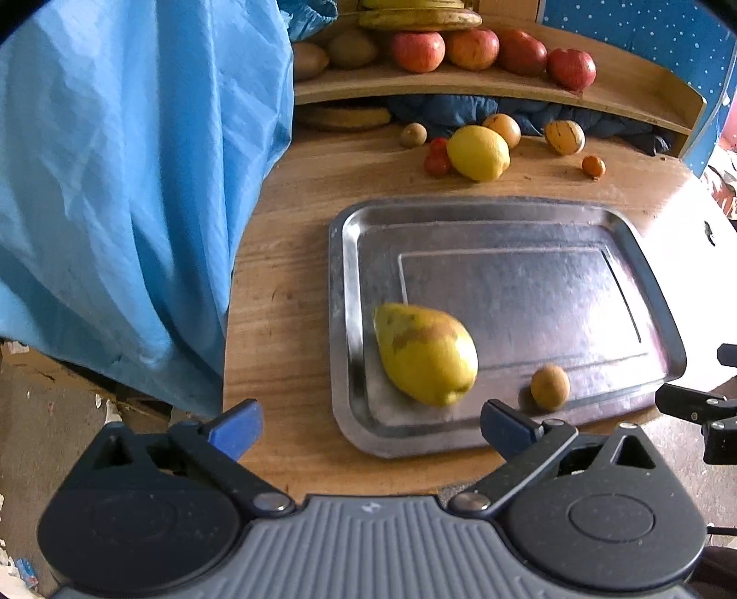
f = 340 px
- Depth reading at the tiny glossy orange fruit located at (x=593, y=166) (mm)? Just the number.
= 310
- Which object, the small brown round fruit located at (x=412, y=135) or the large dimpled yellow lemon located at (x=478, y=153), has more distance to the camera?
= small brown round fruit
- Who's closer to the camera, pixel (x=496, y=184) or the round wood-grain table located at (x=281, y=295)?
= round wood-grain table located at (x=281, y=295)
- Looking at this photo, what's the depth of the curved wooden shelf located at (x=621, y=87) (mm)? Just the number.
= 345
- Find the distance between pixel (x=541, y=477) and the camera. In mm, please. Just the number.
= 66
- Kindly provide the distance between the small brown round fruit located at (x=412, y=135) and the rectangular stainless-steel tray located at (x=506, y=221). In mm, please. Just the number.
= 142
